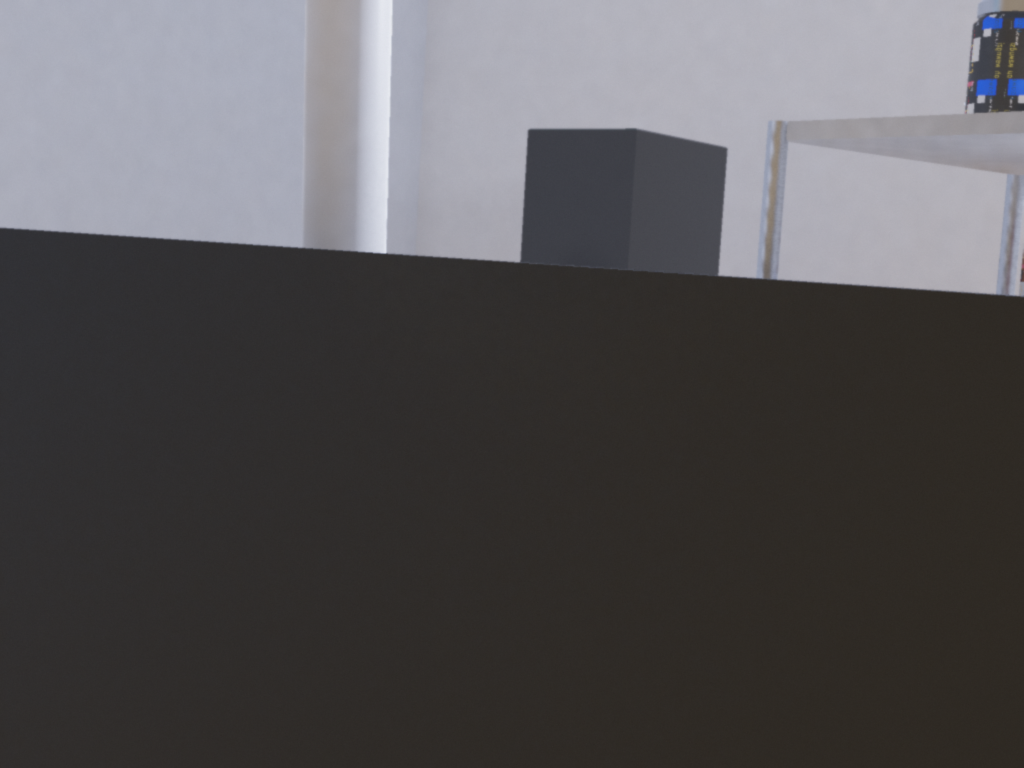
Of the surface at column 955, row 63 and the surface at column 899, row 639, the camera is closer to the surface at column 899, row 639.
From where the picture was taken, the surface at column 584, row 203 is about 317.5 centimetres away.
The distance of the surface at column 955, row 63 from the surface at column 584, row 203 is about 189.6 centimetres.
The distance from the surface at column 766, row 597 to the surface at column 899, row 639 is 7.0 centimetres.
When the surface at column 356, row 22 and the surface at column 811, row 132 are compared by camera distance, the farther is the surface at column 811, row 132.
The 3D distance between the surface at column 811, row 132 and the surface at column 356, row 22 comes to 42.5 centimetres.
Comparing the surface at column 995, row 60 and the surface at column 766, row 597, the smaller distance from the camera belongs to the surface at column 766, row 597.
